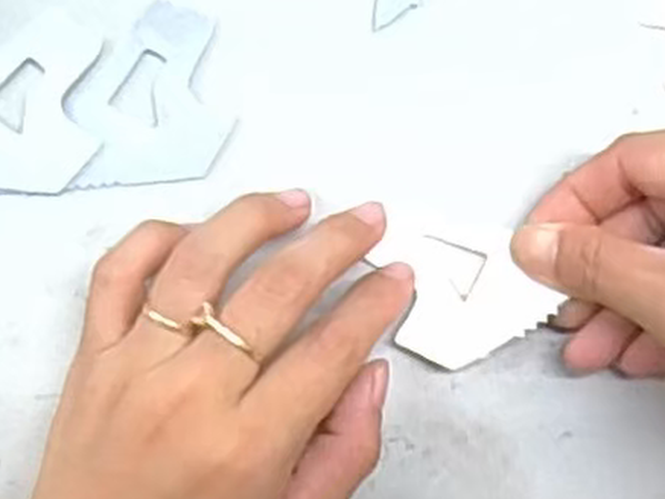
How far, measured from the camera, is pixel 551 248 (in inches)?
11.68

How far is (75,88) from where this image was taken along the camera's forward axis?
303 mm

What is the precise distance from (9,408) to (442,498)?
0.14 m

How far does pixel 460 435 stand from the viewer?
12.81 inches

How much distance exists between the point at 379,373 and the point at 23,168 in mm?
124

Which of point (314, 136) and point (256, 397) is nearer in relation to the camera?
point (256, 397)

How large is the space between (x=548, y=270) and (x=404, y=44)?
0.266 ft

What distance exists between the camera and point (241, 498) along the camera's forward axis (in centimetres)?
26.5

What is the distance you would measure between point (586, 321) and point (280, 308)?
0.10 metres

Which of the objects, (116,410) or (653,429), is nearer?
(116,410)

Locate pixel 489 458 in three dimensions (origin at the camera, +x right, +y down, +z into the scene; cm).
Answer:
(5.0, 6.6, 32.7)

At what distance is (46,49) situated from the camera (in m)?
0.30

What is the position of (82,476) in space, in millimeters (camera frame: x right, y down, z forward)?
(-68, 62, 280)

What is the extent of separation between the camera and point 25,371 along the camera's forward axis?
317mm

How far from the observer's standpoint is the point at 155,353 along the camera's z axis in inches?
10.93

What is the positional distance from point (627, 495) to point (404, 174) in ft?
0.41

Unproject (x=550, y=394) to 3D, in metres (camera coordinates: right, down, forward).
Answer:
(0.069, 0.046, 0.326)

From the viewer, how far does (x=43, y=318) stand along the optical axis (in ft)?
1.03

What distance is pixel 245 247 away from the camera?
284 millimetres

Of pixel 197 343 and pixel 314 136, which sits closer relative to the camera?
pixel 197 343
